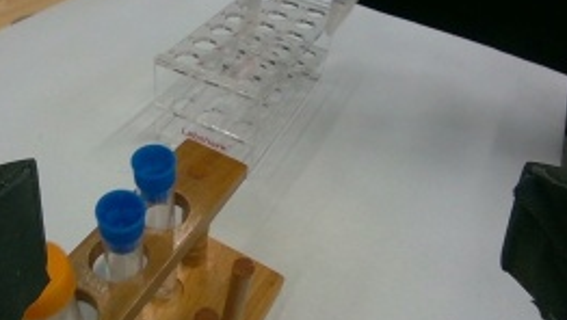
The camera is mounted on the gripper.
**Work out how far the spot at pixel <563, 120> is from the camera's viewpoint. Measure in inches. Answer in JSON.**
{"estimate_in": 18.2}

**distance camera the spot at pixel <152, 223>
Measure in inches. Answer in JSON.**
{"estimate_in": 7.2}

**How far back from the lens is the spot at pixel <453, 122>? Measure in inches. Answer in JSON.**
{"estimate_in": 17.0}

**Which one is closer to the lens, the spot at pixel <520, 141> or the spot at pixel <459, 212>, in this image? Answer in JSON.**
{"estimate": "spot at pixel <459, 212>"}

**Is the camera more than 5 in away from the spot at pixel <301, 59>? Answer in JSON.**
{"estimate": true}

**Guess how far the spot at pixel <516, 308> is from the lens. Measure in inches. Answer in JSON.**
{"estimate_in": 11.8}

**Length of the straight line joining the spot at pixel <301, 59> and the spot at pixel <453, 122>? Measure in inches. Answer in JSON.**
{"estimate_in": 6.5}

